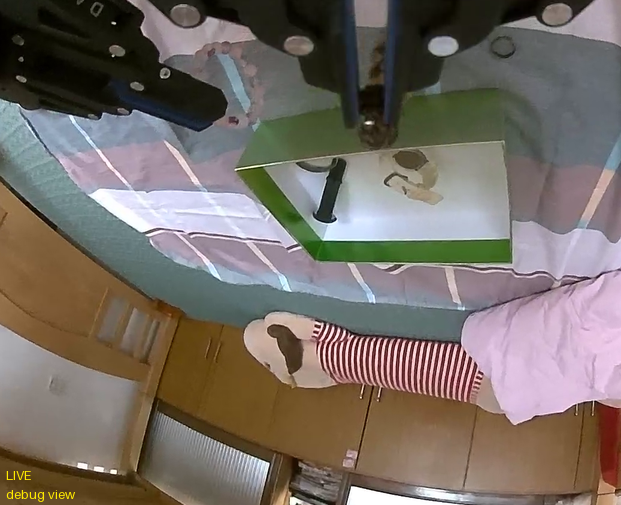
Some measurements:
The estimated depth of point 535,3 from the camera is 0.05 m.
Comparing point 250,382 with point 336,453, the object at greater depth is point 250,382.
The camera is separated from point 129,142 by 0.53 m.
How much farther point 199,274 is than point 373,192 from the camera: 0.58 m.
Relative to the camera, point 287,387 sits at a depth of 1.41 m.
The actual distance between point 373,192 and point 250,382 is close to 1.25 m.
